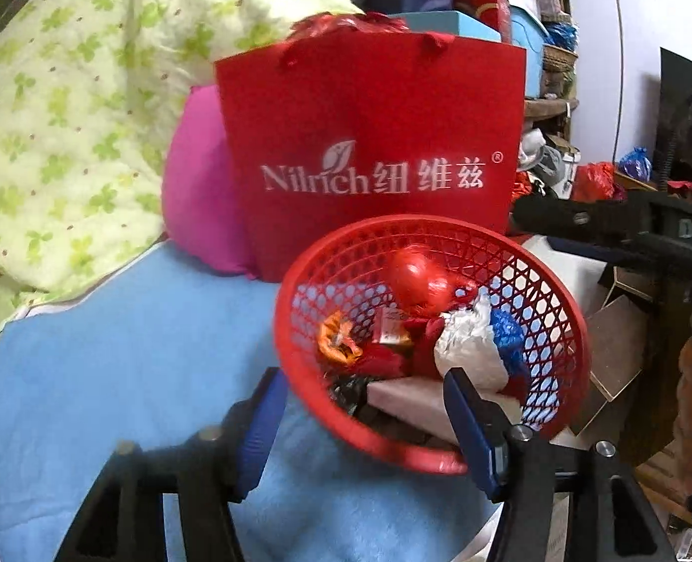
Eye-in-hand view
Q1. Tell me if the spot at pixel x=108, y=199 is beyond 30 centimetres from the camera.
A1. yes

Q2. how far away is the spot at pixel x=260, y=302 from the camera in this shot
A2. The camera is 43.4 centimetres from the spot at pixel x=260, y=302.

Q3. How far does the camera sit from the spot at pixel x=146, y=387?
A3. 32.2 centimetres.

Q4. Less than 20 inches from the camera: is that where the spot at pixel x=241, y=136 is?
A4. yes

